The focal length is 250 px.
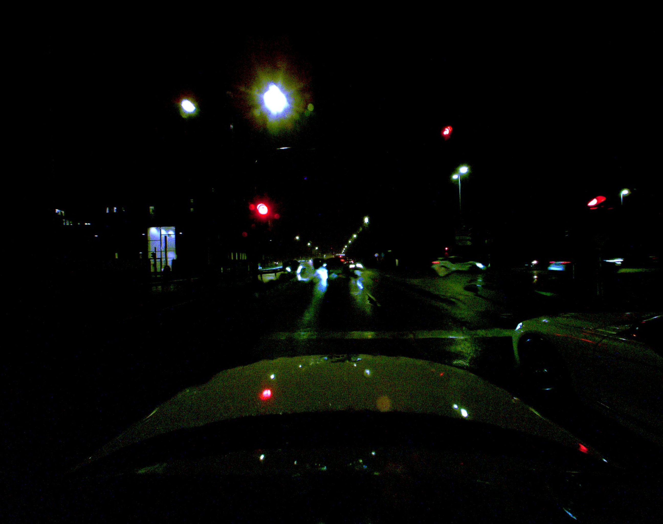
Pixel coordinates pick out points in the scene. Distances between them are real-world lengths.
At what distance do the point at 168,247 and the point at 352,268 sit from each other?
2177 cm

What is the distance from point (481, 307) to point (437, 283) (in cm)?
751

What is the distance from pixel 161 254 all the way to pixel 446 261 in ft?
101

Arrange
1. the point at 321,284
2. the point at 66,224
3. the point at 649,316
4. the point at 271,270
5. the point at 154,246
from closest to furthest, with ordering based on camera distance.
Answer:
the point at 649,316
the point at 66,224
the point at 321,284
the point at 271,270
the point at 154,246

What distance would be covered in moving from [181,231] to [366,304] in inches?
1740

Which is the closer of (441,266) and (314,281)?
(314,281)

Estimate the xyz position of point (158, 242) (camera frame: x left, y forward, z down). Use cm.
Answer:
(2003, 2805, -204)

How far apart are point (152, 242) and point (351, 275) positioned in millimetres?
22895

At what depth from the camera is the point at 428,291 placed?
11644 millimetres

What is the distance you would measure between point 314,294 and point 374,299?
3017mm

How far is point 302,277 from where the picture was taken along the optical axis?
1793cm

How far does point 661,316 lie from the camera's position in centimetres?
190

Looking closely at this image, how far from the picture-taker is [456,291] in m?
11.6

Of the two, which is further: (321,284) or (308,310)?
(321,284)

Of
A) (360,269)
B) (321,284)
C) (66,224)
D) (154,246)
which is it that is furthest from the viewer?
(154,246)

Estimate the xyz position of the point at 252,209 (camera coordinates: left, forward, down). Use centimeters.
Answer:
(296, 882, -181)

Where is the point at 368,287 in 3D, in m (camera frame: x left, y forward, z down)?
(-1.83, 13.95, 1.49)

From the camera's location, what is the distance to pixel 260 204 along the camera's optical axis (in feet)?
29.0

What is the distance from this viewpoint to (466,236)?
25.6 m

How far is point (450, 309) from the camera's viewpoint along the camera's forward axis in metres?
7.46

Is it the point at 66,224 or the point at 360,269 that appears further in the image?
the point at 360,269

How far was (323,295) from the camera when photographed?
11.0 metres

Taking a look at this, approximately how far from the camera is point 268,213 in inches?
348
